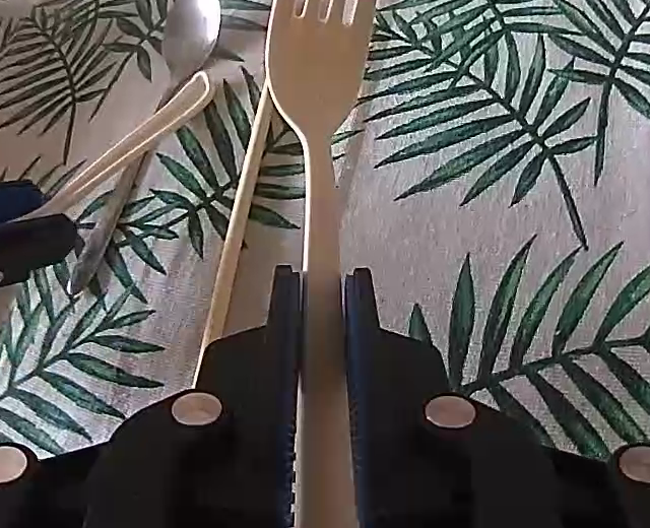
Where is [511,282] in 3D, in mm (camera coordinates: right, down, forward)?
(55, 7, 180)

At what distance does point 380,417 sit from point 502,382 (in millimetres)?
93

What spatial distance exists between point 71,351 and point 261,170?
0.095 m

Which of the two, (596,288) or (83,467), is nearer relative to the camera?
(83,467)

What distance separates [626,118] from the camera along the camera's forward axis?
0.189 m

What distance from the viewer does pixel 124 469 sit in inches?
2.88

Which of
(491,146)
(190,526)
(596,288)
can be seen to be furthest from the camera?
(491,146)

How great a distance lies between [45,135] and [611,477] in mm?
264

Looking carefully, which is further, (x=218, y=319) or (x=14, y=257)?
(x=218, y=319)

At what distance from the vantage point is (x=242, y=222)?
21.3cm

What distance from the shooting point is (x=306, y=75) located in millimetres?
145

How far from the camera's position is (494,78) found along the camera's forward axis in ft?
0.690

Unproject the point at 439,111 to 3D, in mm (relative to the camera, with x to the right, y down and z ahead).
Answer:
(40, -53, 211)

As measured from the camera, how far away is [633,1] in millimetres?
207

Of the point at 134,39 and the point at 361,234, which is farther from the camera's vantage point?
the point at 134,39

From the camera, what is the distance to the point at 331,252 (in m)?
0.128

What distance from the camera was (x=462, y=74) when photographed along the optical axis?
0.215 metres

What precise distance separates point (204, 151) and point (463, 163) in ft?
0.318

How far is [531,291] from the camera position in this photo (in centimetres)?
17.7

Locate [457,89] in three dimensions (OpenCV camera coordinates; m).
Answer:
(0.047, -0.061, 0.213)

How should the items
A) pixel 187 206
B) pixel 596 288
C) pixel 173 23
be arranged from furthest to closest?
pixel 173 23 → pixel 187 206 → pixel 596 288

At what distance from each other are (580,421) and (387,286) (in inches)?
2.78
